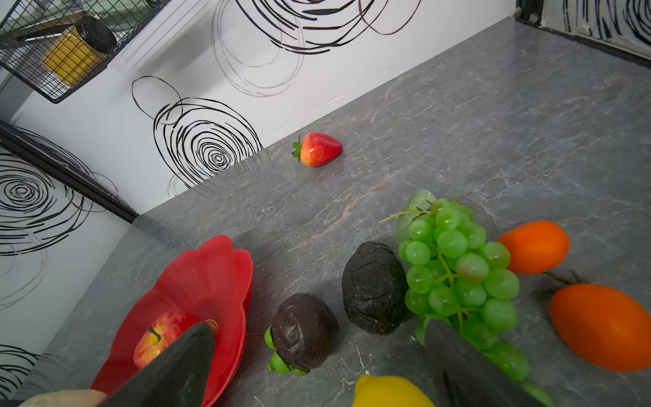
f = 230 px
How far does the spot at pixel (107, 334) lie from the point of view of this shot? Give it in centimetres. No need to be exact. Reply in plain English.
Along the camera's viewing axis, the spot at pixel (107, 334) is 44 cm out.
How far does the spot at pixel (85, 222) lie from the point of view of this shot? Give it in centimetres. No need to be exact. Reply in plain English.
Along the camera's viewing axis, the spot at pixel (85, 222) is 72 cm out.
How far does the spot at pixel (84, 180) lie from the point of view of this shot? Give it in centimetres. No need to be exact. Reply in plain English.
Along the camera's viewing axis, the spot at pixel (84, 180) is 73 cm out.
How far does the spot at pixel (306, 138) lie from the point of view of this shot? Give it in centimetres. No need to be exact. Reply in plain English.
Along the camera's viewing axis, the spot at pixel (306, 138) is 40 cm out.
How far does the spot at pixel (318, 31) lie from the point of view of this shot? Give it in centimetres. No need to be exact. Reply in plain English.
Along the camera's viewing axis, the spot at pixel (318, 31) is 47 cm out.
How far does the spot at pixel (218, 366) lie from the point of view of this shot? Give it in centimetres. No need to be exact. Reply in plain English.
Along the camera's viewing axis, the spot at pixel (218, 366) is 27 cm out.
